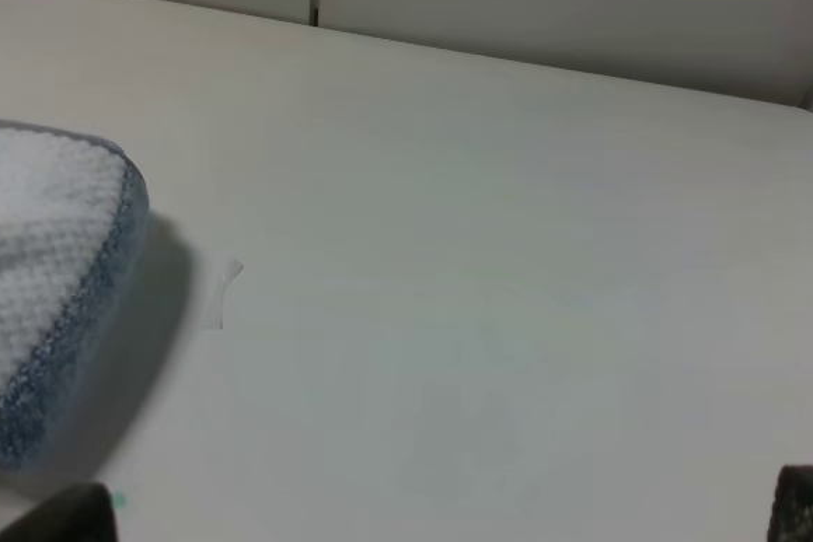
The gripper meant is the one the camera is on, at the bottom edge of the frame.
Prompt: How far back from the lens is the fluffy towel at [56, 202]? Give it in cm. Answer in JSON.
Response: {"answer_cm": 40.8}

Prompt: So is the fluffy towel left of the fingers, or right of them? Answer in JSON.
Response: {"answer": "left"}

